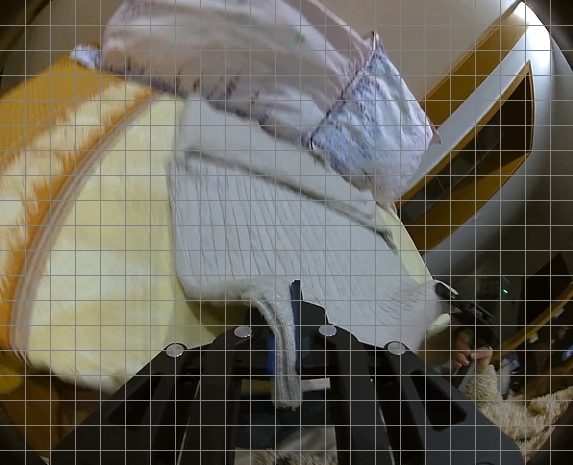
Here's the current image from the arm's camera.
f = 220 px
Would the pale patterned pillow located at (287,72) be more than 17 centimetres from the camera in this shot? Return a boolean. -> true
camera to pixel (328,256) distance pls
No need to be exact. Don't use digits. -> twenty-seven centimetres
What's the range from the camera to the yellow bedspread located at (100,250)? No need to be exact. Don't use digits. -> eleven centimetres
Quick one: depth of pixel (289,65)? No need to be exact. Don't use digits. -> thirty-four centimetres
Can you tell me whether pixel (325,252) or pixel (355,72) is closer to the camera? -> pixel (325,252)
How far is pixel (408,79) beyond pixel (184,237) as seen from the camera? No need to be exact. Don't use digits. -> thirty-four centimetres
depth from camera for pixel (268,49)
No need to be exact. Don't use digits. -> thirty centimetres
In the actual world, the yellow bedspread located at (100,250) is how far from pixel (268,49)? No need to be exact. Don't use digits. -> forty centimetres
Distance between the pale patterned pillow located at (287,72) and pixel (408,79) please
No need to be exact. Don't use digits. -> forty-six centimetres
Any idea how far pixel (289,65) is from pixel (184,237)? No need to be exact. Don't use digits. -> thirty-nine centimetres
